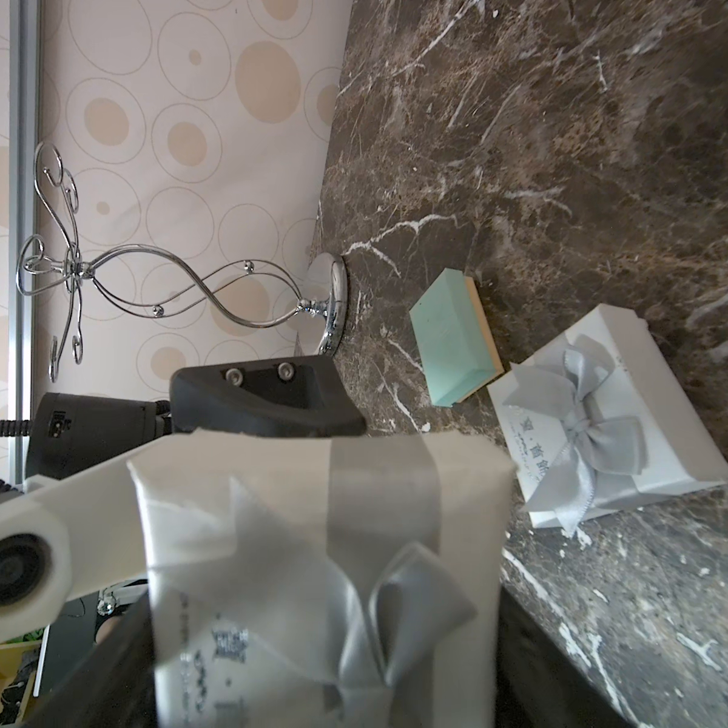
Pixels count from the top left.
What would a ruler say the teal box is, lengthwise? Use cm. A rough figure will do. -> 8
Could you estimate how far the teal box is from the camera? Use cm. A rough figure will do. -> 28
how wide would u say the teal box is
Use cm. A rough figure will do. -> 5
